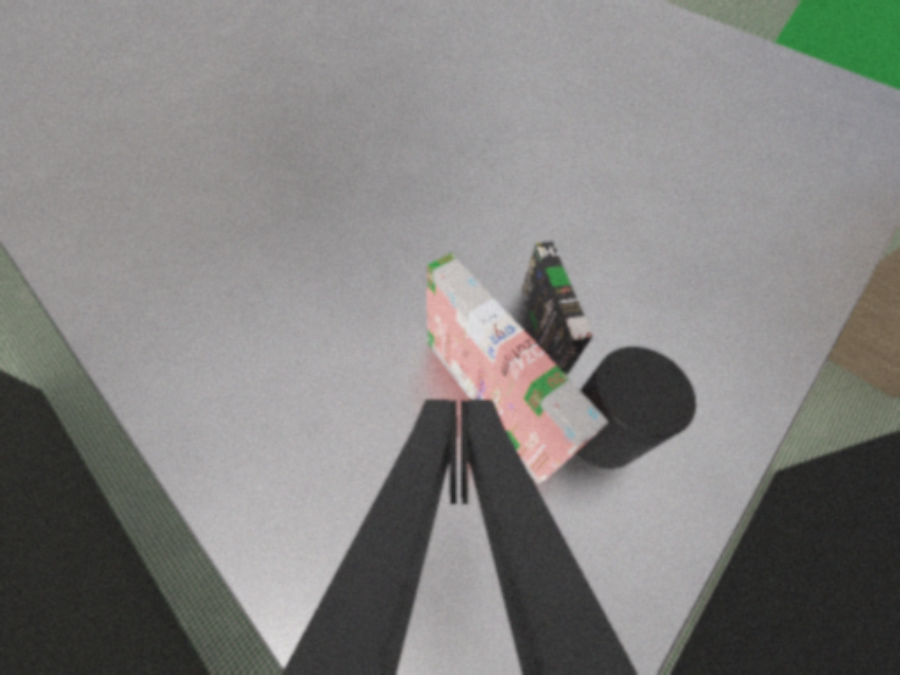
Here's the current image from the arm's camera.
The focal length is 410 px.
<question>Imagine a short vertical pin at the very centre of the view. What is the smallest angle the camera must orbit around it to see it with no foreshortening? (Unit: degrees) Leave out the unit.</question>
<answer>59</answer>
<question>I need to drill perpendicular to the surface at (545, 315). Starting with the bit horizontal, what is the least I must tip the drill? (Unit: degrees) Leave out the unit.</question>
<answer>0</answer>
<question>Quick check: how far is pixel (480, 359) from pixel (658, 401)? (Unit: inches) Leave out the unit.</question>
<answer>3.7</answer>
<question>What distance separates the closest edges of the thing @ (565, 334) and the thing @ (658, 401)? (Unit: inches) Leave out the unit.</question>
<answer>0.6</answer>
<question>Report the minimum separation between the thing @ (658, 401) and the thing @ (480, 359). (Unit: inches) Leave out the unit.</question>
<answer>0.7</answer>
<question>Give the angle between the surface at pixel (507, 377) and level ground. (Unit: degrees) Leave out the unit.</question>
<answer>90</answer>
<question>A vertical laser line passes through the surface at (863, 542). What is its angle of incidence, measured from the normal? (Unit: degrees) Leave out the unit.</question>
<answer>90</answer>
